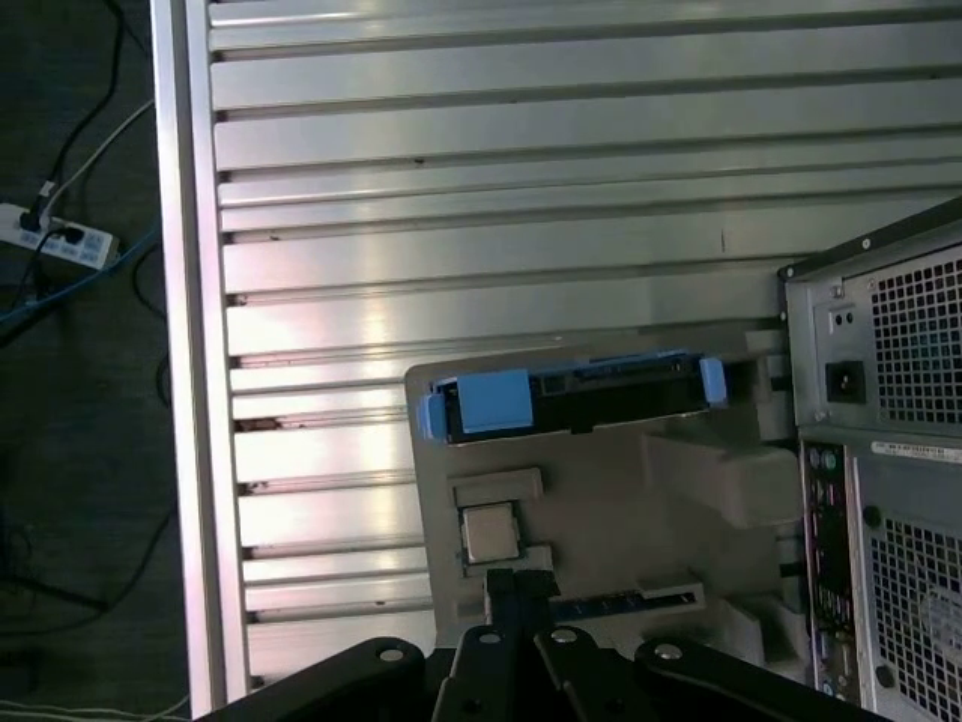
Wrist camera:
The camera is 379 mm above the work surface.
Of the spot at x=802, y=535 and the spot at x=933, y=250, the spot at x=802, y=535 is lower.
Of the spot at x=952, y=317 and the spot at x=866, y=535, the spot at x=866, y=535 is lower.
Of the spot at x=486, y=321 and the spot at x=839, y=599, the spot at x=839, y=599 is higher.
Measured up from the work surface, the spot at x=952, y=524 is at 126 mm.
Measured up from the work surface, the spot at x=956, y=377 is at 118 mm.
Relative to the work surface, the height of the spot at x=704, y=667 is 275 mm.
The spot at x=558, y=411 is 157 mm above the work surface.
